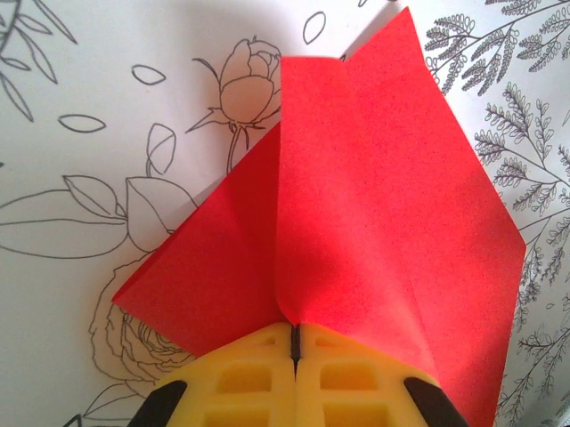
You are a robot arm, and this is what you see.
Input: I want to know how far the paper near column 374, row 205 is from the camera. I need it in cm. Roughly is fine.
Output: About 10 centimetres from the camera.
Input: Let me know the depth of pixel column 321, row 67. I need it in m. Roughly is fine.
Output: Depth: 0.08 metres.
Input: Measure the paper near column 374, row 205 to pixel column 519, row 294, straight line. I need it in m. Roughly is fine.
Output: I get 0.09 metres.
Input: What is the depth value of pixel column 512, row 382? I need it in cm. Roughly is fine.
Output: Depth: 15 centimetres.
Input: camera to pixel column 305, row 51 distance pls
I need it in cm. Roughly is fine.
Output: Pixel column 305, row 51 sits about 8 centimetres away.
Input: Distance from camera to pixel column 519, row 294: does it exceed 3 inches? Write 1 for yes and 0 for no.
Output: 1
